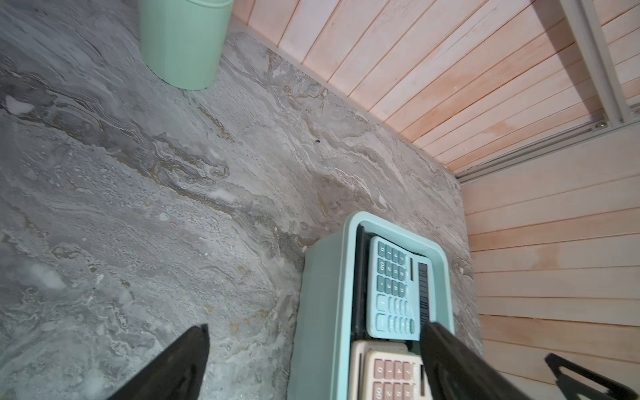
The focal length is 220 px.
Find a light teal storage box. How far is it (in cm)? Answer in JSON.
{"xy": [183, 27], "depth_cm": 26.2}
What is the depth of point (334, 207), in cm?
45.1
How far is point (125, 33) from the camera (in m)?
0.321
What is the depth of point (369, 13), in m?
0.433
